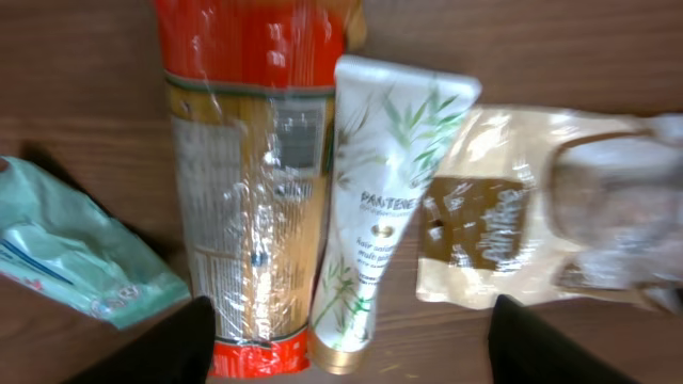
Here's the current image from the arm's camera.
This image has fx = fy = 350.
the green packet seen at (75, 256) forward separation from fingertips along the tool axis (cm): 9.7
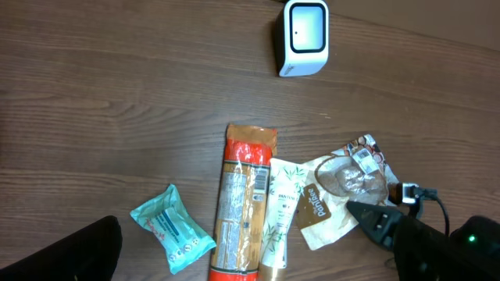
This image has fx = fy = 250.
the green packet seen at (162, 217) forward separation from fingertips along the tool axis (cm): 23.7
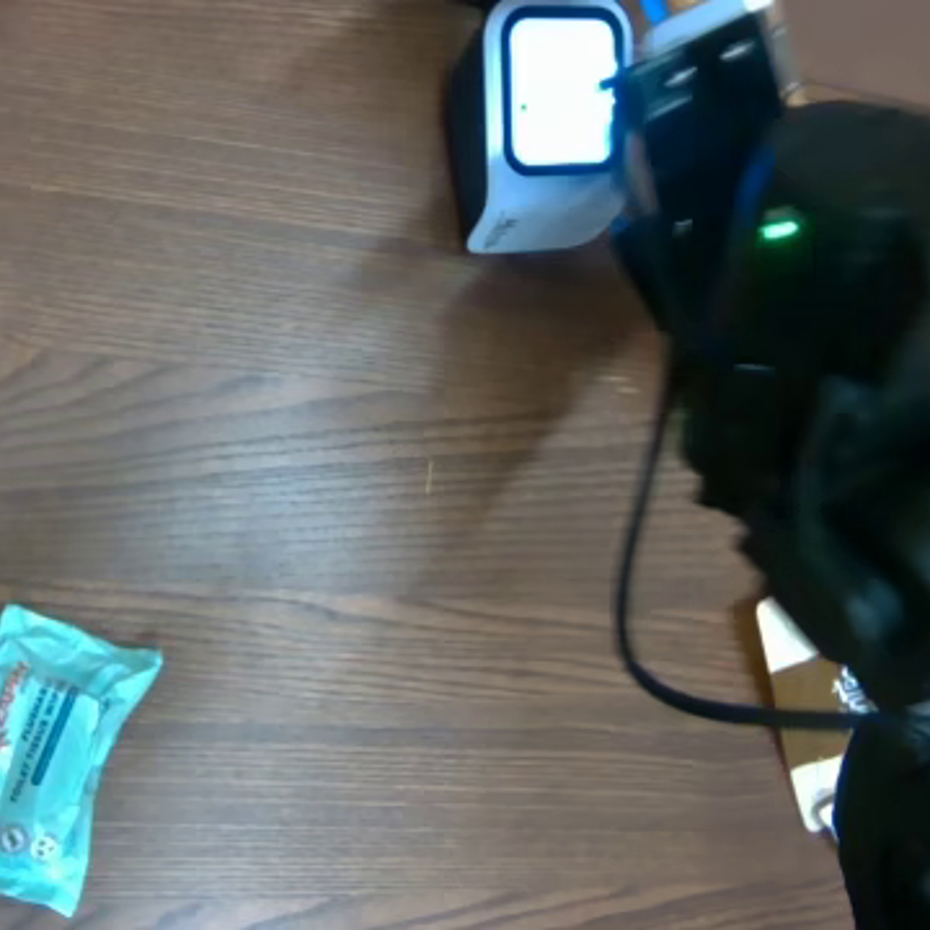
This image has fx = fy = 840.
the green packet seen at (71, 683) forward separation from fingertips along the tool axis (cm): 25.1
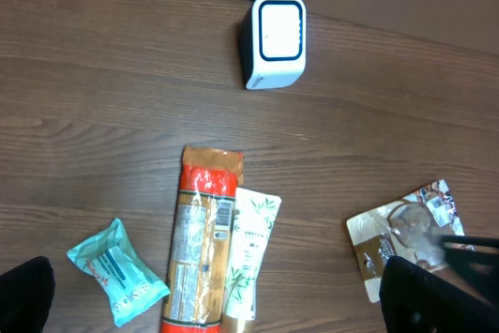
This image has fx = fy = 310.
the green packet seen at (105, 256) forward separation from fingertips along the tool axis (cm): 23.9
